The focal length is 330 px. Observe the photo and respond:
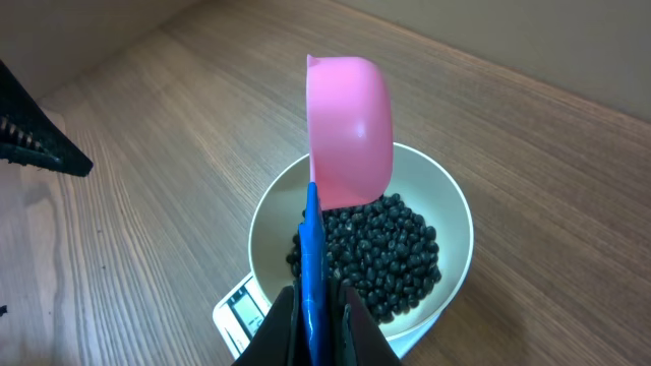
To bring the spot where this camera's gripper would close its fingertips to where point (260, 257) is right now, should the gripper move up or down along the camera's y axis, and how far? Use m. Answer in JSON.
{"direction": "down", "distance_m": 0.026}

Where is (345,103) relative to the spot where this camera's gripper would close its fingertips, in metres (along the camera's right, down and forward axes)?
(0.008, -0.063, 0.022)

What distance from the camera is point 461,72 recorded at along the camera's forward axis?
1.487 ft

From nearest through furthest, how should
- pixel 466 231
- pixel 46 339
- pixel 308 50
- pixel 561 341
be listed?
pixel 466 231
pixel 561 341
pixel 46 339
pixel 308 50

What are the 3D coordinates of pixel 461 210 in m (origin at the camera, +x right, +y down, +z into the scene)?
(0.101, 0.021, 0.240)

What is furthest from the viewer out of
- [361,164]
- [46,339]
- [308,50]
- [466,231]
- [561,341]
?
[308,50]

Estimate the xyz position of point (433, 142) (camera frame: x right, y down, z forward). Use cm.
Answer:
(13.5, -4.8, 39.8)

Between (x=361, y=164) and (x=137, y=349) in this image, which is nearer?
(x=361, y=164)

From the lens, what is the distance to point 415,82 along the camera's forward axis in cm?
46.3

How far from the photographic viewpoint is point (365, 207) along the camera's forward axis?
0.307 m

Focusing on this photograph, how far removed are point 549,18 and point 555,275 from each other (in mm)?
278

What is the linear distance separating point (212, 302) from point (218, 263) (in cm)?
4.3

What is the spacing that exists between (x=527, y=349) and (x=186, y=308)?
32.5 cm

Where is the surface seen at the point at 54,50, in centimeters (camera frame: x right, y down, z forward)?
(-55.5, -27.4, 67.7)

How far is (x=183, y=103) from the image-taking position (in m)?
0.570

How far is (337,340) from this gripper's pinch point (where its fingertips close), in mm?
17

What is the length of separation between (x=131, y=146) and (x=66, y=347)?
0.299 meters

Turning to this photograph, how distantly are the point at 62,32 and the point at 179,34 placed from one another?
0.737ft

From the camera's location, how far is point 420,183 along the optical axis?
28.4cm

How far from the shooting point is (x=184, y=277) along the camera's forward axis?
1.235ft

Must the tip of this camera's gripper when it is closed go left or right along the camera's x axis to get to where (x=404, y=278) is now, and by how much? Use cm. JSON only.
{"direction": "right", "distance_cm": 6.7}

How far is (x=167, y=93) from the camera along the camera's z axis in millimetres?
601

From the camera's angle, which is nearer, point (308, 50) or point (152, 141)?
point (152, 141)

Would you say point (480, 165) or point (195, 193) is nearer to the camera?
point (480, 165)

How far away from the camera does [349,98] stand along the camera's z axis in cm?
11.7

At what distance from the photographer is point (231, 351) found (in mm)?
303

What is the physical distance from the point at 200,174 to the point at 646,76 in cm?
52.1
